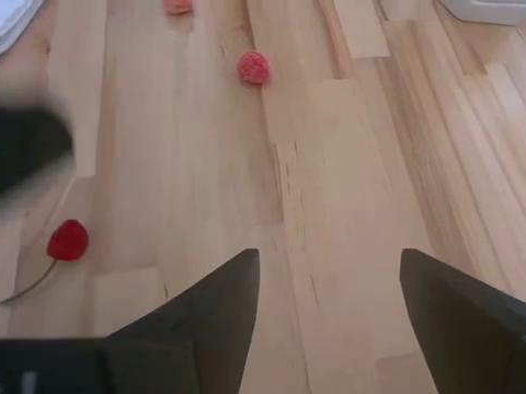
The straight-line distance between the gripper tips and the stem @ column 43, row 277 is twenty-three centimetres.
